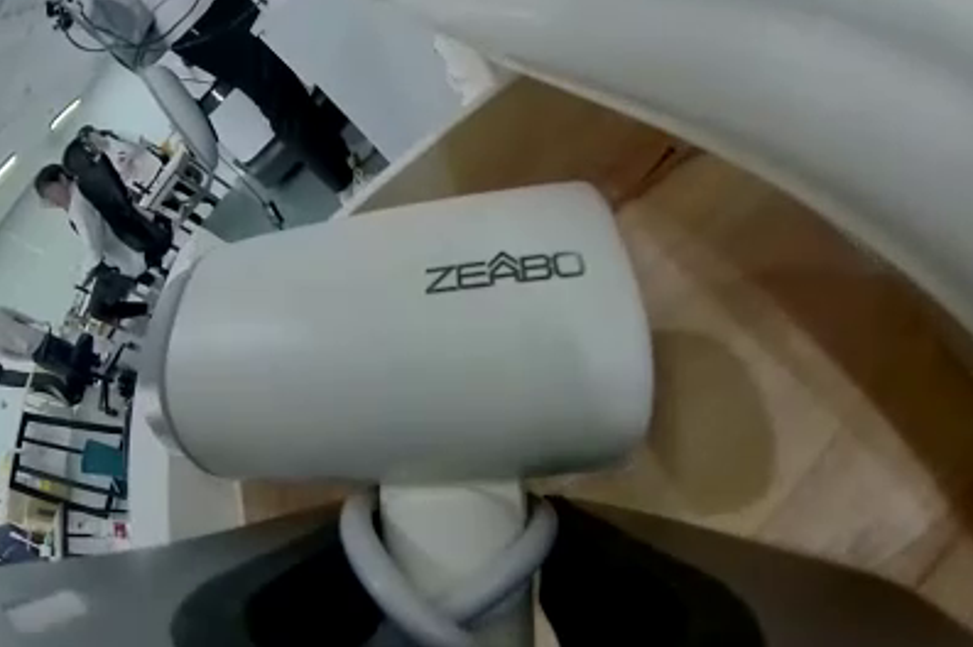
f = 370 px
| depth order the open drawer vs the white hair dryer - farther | the open drawer |
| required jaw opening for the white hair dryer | 6.4 cm |
